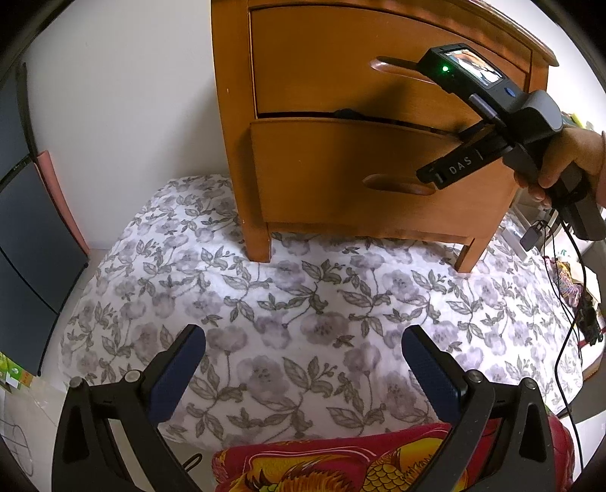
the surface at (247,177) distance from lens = 315mm
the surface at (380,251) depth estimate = 457mm
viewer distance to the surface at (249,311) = 373mm
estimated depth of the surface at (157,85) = 482mm
